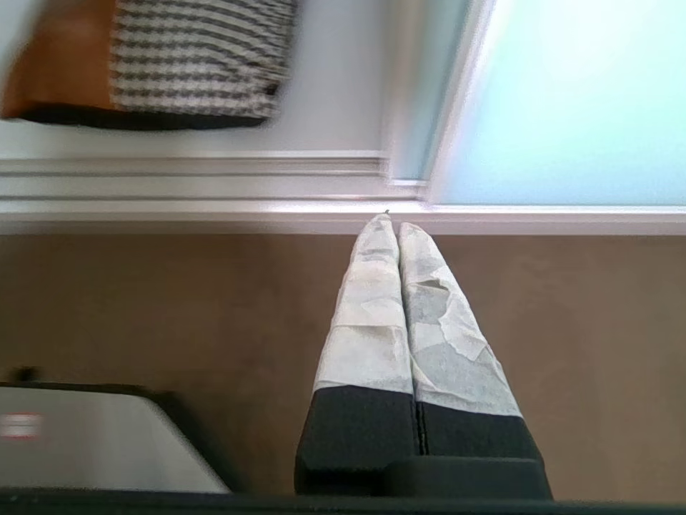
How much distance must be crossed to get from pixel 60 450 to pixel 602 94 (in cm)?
61.4

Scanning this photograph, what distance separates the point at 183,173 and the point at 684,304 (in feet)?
2.675

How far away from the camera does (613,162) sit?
54.2cm

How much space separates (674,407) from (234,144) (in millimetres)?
780

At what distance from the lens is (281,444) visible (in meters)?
0.673

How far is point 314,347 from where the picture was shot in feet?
2.360

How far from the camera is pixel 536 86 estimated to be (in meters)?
0.415

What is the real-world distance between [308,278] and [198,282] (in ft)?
0.586

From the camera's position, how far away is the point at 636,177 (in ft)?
1.890

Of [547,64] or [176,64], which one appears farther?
[176,64]

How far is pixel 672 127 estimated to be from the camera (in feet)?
1.546

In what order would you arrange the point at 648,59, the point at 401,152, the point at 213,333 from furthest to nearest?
the point at 213,333, the point at 401,152, the point at 648,59

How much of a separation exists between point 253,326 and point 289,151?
282 mm

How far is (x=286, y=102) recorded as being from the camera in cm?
74.7

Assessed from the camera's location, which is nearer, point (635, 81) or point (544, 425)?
point (635, 81)

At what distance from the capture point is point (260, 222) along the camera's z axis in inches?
29.11

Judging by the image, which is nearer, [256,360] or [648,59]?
[648,59]

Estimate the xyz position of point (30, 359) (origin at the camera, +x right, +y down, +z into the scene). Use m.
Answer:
(-0.486, 0.159, 0.725)

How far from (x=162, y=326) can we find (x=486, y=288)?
0.517 metres

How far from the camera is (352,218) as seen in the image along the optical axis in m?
0.724

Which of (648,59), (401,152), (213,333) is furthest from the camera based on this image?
(213,333)

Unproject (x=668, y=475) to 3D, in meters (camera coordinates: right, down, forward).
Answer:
(0.468, 0.313, 0.645)

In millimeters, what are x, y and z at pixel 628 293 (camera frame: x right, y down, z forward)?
(454, 57, 718)
